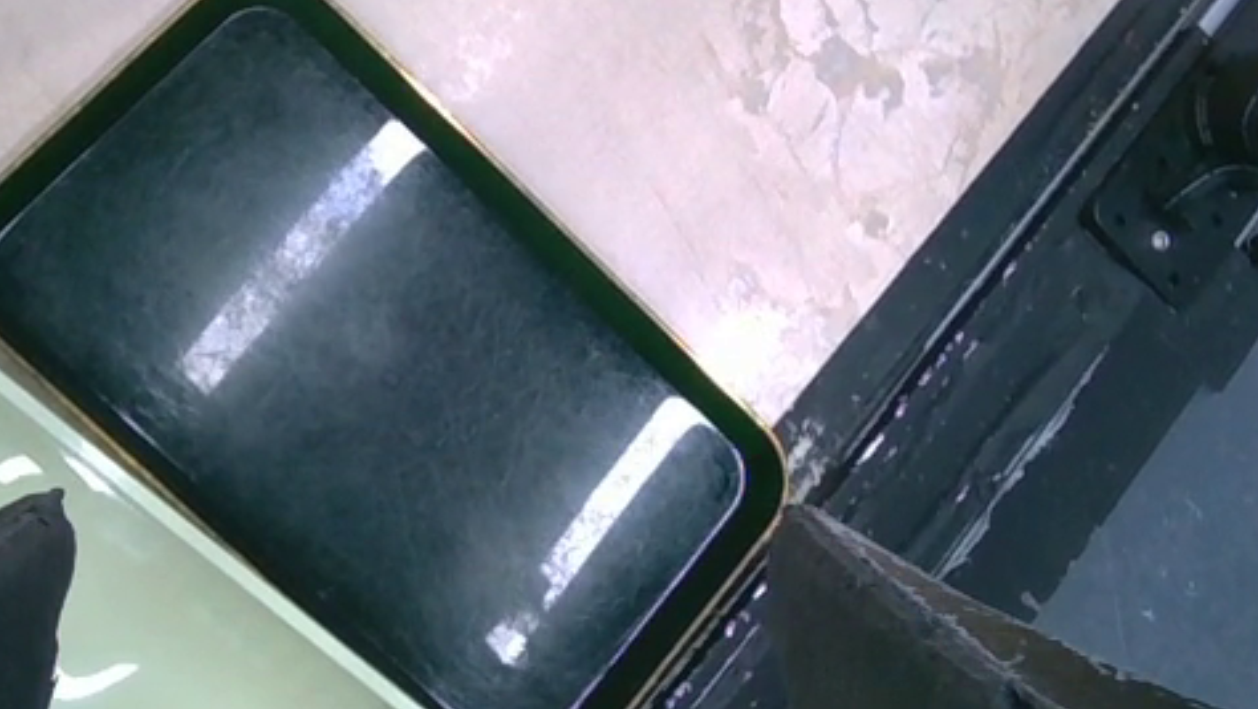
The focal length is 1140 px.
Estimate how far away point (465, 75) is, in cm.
48.4
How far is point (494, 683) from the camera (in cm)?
45.9
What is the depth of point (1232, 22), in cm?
57.4
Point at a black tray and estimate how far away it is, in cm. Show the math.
Position in the image: (264, 266)
Opposite edges: (89, 100), (674, 651)
Apparent span = √((674 - 89)² + (651 - 100)²) = 804 px
Physical span ≈ 31.9 cm
Distance = focal length · physical span / apparent span = 1140 · 31.9 / 804 = 45.2 cm
